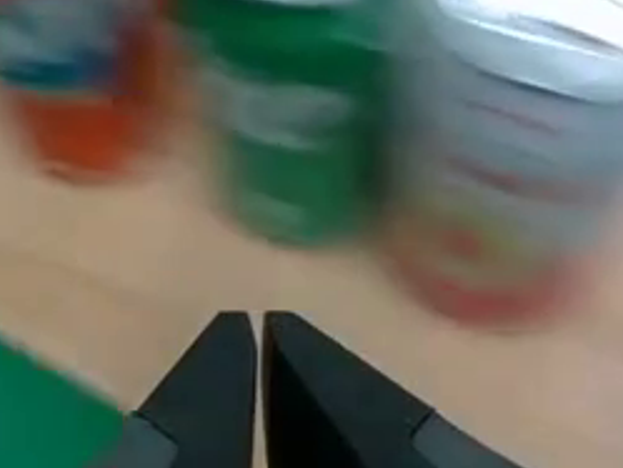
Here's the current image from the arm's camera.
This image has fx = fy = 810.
(1) Which sits in front relative to the camera, pixel 8,48 or pixel 121,181? Tell me briefly.
Solution: Pixel 8,48, I think.
(2) Which has the larger distance to the camera, pixel 58,148 or pixel 539,279? Tell me briefly.
Solution: The more distant is pixel 58,148.
(3) Compute the depth of pixel 476,426 in camera coordinates. Roughly is fine. Tell me briefly.
Solution: 26 centimeters from the camera.
(4) What is the depth value of pixel 529,416? Roughly is fine. Tell me briefly.
Solution: Looks like 26 centimeters.
(5) Range to pixel 394,346? Roughly is fine. Tell me briefly.
Solution: I'd say 27 centimeters.
